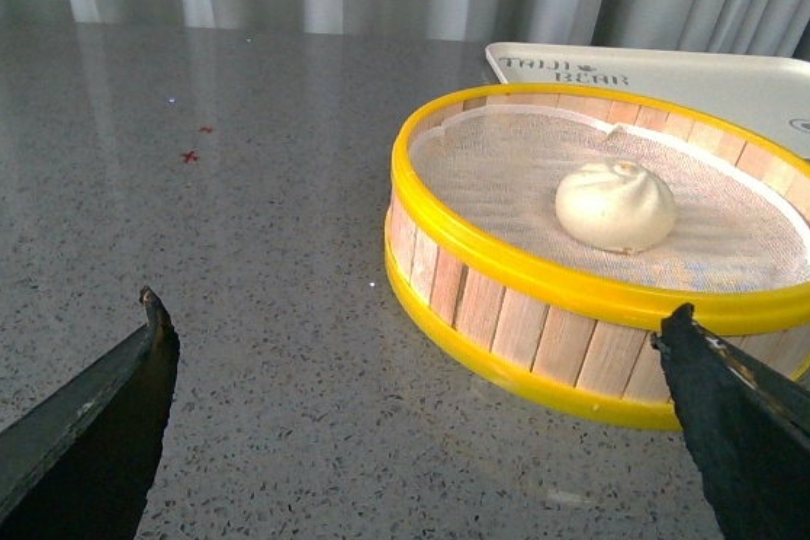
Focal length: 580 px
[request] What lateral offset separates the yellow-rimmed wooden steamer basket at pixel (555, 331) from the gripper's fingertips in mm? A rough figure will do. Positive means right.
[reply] 65
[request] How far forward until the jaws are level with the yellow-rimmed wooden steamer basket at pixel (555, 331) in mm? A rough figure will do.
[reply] 90
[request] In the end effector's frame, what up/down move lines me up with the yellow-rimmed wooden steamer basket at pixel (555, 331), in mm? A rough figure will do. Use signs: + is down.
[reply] 79
